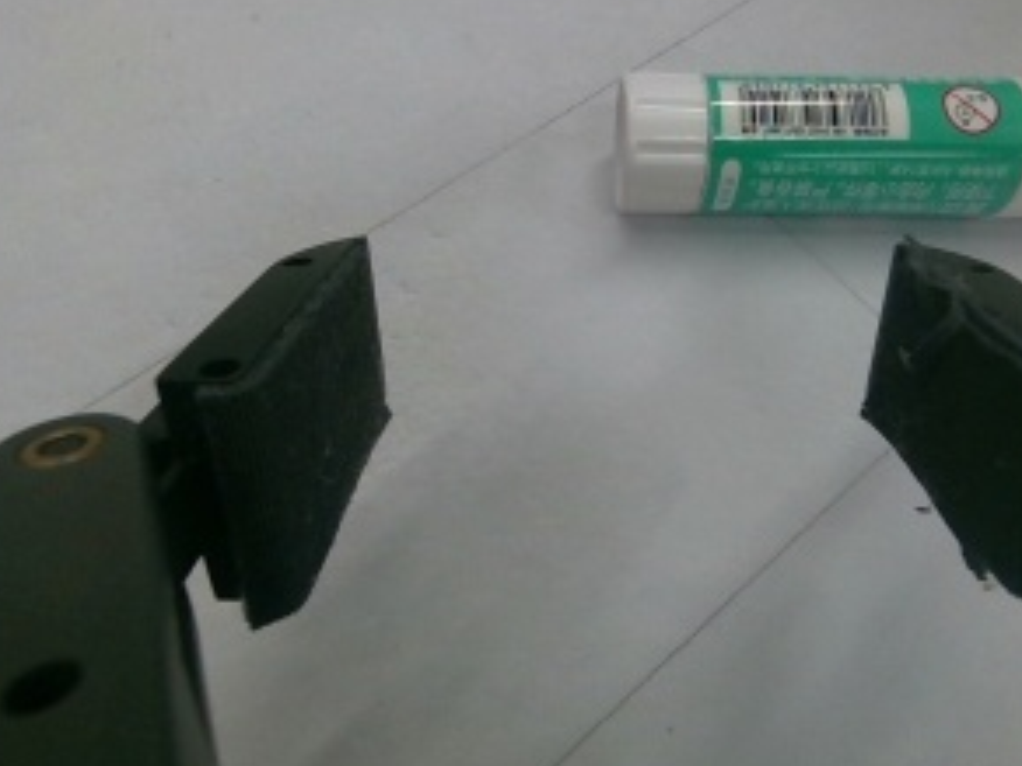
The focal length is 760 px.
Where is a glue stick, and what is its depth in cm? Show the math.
Location: (740, 145)
Endpoints: (894, 78), (894, 215)
Apparent span = 215 - 78 = 137 px
Real span ≈ 2.4 cm
Distance = focal length × real span / apparent span = 760 × 2.4 / 137 = 13.3 cm
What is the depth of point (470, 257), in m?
0.145
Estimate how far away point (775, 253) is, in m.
0.147
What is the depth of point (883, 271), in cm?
14.7
